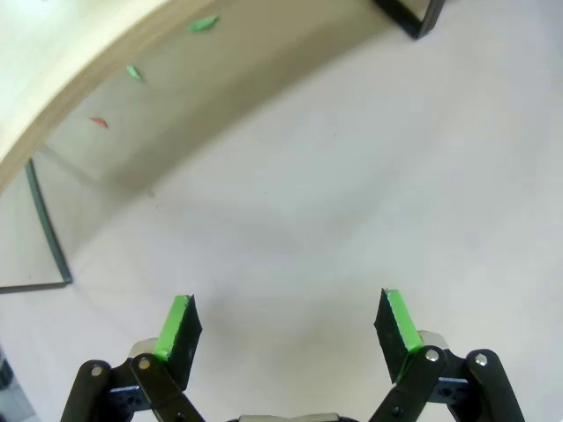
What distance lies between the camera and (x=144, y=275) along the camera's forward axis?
0.219m

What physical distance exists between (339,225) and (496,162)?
0.451 feet

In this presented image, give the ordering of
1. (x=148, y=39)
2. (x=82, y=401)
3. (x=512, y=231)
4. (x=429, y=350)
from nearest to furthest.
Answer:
(x=82, y=401) < (x=429, y=350) < (x=148, y=39) < (x=512, y=231)

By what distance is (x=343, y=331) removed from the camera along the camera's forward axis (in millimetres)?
212

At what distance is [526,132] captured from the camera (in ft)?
0.685

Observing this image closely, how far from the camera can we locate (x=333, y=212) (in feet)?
0.714

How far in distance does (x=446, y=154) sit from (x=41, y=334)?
35.8 centimetres

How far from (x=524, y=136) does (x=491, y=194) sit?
0.066m

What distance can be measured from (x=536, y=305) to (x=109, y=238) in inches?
13.96

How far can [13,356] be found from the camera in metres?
0.201

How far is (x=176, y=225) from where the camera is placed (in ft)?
0.732

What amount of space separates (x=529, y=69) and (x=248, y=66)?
257 mm

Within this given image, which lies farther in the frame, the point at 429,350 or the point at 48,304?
the point at 48,304

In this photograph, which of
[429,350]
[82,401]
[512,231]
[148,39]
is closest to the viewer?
[82,401]

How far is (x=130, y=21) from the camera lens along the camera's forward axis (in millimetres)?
134

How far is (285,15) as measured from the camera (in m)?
0.221

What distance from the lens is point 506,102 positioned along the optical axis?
0.695 ft

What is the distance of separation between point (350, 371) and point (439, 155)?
17.0 cm

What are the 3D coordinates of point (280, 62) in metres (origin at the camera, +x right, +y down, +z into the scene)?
(-0.001, -0.112, 0.224)

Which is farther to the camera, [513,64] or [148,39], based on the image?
[513,64]

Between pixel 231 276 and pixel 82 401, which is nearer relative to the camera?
pixel 82 401

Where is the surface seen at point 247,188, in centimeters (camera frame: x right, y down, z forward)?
(-2.4, -1.6, 22.3)

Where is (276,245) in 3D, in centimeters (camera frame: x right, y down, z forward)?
(-0.3, 2.4, 22.0)
